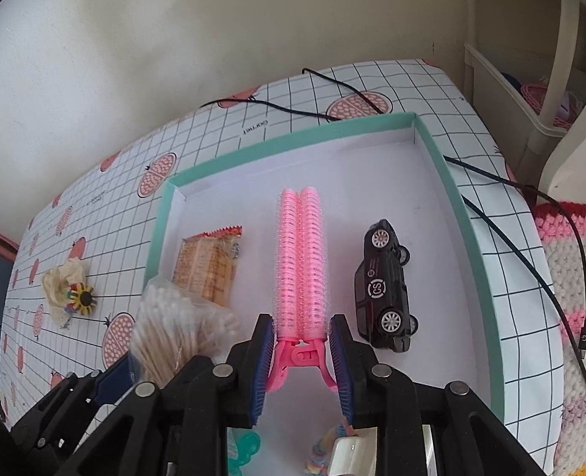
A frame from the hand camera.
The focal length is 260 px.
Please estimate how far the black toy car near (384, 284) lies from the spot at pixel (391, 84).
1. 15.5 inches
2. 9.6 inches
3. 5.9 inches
2. 9.6 inches
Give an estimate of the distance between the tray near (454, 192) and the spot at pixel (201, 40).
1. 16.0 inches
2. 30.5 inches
1. 16.0 inches
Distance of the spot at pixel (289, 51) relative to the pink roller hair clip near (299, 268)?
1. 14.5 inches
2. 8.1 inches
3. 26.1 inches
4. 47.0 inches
1. 14.5 inches
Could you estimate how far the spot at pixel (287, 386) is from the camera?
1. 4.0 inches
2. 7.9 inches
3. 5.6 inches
3. 5.6 inches
